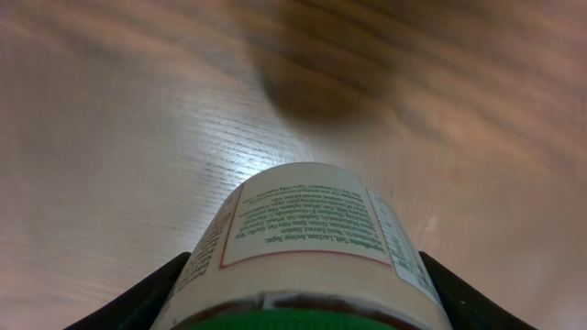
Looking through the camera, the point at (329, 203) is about 75 millimeters away.
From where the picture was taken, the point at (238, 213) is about 78 millimeters away.
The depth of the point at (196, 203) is 182 millimeters.
